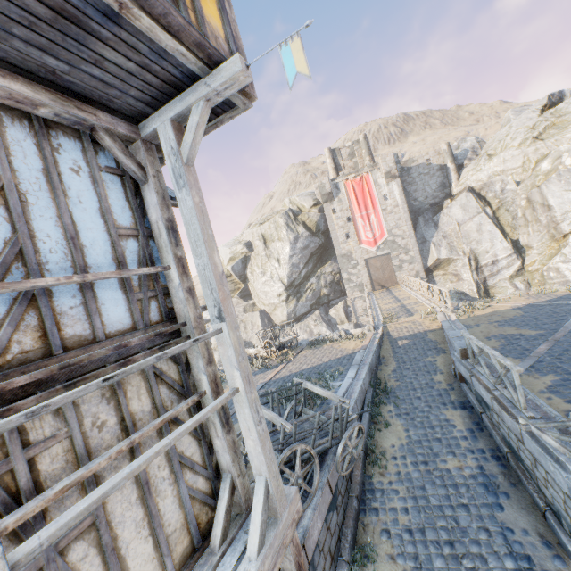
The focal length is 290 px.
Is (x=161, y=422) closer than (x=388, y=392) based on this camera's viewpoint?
Yes

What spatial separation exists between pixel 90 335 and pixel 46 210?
147 centimetres

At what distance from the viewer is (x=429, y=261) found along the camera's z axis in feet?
107

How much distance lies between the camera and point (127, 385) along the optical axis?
11.5 ft

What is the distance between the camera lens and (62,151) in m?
3.47

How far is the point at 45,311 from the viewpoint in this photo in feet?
9.52

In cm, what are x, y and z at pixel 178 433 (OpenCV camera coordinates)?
(-111, 153, 296)

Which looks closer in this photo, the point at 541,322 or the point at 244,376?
the point at 244,376

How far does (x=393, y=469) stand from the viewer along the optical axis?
792 cm

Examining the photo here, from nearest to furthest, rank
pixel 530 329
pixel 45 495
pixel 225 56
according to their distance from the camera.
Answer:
pixel 45 495 → pixel 225 56 → pixel 530 329

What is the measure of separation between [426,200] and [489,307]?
77.7 ft

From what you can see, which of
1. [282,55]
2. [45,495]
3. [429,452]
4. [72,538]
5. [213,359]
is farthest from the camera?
[429,452]

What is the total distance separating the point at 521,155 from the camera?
2806cm

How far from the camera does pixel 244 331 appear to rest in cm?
3847

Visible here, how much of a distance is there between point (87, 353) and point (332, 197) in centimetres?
3415

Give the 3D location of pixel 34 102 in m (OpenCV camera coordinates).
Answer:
(-2.64, -1.93, 3.00)

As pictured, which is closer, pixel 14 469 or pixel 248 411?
pixel 14 469

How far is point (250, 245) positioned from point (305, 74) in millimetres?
39186

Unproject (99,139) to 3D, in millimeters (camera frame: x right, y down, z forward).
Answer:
(-2420, -1898, 3715)

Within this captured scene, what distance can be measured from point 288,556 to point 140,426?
2.78 meters

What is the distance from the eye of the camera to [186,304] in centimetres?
414

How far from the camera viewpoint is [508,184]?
29.2 metres

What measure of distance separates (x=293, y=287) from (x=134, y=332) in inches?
1294
